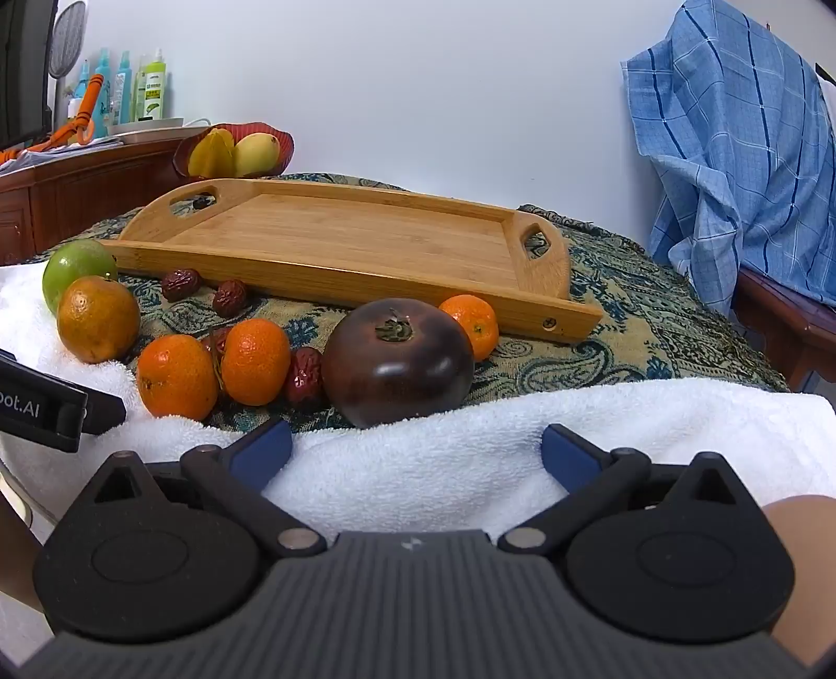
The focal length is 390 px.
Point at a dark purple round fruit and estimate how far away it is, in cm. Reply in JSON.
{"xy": [398, 359], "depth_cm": 14.8}
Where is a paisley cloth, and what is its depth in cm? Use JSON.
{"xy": [654, 331], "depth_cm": 26.7}
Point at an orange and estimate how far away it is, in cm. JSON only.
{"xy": [175, 371], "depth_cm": 14.0}
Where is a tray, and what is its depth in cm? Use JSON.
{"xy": [326, 244], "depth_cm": 30.4}
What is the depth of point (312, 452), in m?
0.132
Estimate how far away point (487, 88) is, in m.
0.667
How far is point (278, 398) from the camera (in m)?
0.172
